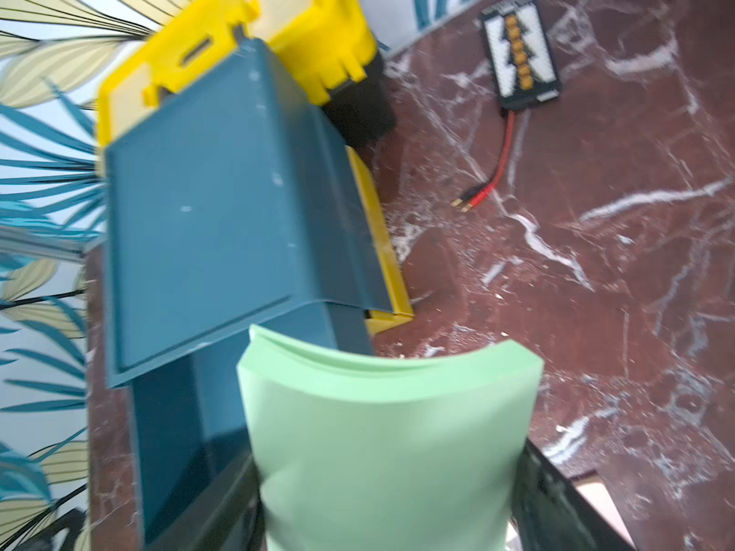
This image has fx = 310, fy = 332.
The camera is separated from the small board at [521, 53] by 36.4 cm.
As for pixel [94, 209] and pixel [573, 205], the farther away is pixel [94, 209].
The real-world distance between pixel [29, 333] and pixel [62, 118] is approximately 41.9 cm.
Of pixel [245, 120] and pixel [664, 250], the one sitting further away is pixel [664, 250].
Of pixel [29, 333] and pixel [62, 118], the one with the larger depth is pixel [29, 333].
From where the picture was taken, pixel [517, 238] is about 35.2 cm away.
